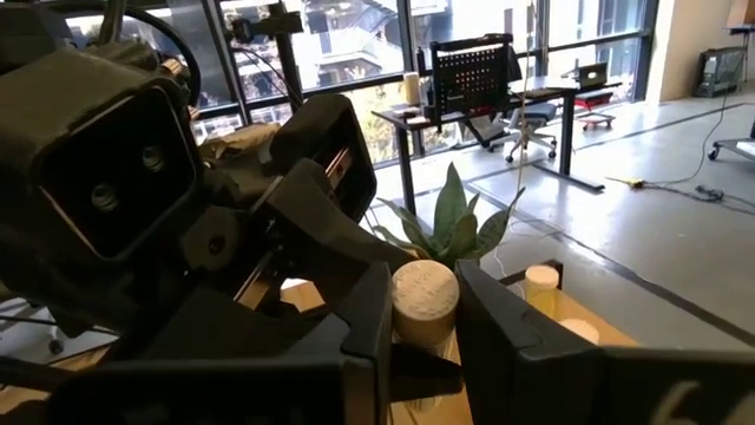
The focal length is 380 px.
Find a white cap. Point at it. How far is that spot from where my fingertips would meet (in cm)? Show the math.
Where the fingertips would meet: pixel (421, 278), depth: about 10.9 cm
White cap: pixel (426, 285), depth: about 10.0 cm
Ahead = object depth - fingertip depth = 10.0 - 10.9 = -0.9 cm
Right of the fingertips: about 0.0 cm
Down from the fingertips: about 0.0 cm
Total distance = sqrt(ahead^2 + right^2 + down^2) = sqrt((-0.9)^2 + 0.0^2 + 0.0^2) = 0.9 cm
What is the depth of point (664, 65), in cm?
469.0
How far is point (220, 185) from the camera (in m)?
0.154
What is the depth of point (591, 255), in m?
2.200
